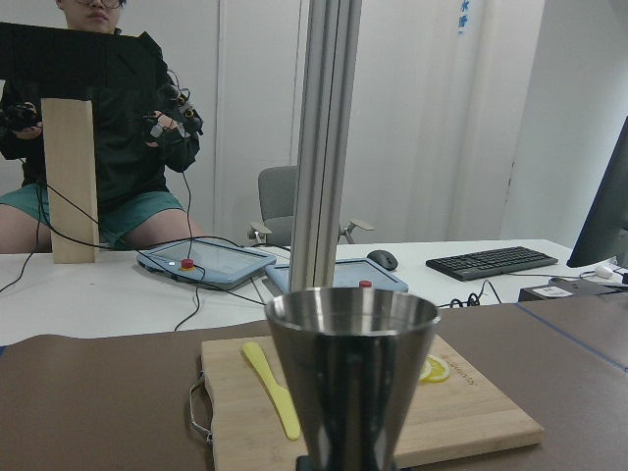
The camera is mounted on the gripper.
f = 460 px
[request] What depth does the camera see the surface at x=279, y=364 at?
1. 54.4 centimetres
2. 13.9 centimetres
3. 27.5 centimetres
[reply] 1. 54.4 centimetres
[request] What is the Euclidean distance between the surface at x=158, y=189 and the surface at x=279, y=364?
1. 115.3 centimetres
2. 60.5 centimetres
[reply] 1. 115.3 centimetres
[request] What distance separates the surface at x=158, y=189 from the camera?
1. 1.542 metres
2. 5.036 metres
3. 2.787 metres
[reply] 1. 1.542 metres
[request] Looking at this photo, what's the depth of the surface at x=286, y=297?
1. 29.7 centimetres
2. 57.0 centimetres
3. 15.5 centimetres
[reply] 3. 15.5 centimetres
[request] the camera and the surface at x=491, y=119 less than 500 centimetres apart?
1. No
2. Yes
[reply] 2. Yes
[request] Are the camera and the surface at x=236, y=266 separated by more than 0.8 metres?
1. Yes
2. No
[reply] 1. Yes
